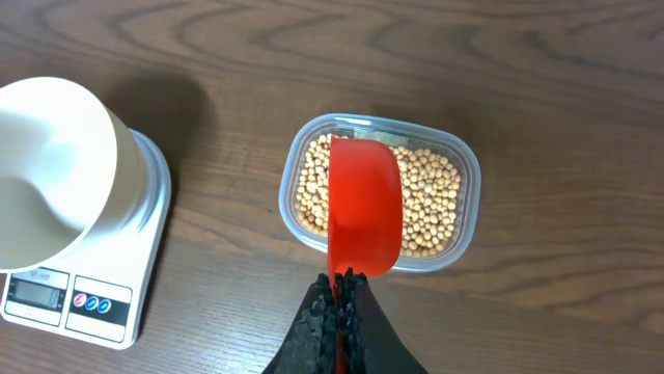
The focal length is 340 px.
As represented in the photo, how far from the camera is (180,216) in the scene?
0.365 meters

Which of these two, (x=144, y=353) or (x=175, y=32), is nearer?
(x=144, y=353)

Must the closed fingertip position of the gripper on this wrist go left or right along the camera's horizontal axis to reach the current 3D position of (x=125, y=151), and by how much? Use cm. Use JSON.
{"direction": "left", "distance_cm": 17.4}

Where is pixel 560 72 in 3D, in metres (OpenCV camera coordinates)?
(0.246, -0.120, 0.354)

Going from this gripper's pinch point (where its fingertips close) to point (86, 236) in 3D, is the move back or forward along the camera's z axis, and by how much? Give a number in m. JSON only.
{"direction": "forward", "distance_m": 0.171}

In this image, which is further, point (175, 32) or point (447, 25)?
point (175, 32)

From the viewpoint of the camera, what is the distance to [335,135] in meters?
0.305

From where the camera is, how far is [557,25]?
1.198 feet

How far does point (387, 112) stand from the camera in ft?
1.194

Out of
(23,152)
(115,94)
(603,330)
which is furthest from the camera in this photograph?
(115,94)

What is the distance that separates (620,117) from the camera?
33.9 cm

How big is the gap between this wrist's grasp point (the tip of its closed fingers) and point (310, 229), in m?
0.196

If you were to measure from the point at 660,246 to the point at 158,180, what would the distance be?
49.3 centimetres

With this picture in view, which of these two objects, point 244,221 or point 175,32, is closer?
point 244,221

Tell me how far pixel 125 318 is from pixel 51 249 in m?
0.094

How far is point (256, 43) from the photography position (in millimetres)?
396

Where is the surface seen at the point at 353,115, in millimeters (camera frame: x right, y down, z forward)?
(21, -60, 290)

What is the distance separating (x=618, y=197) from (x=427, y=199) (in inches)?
7.87

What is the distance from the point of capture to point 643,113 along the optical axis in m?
0.338

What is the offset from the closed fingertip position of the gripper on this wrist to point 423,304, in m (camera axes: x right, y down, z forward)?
(0.092, 0.080, 0.228)

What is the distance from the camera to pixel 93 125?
0.340 meters

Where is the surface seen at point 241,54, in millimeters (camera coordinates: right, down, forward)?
(-103, -154, 395)

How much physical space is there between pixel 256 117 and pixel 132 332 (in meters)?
0.254

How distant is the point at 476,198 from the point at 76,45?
503 millimetres

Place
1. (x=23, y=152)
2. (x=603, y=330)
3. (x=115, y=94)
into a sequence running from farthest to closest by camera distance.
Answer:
1. (x=115, y=94)
2. (x=23, y=152)
3. (x=603, y=330)

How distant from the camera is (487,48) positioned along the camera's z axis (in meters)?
0.367

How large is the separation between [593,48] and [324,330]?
0.440 metres
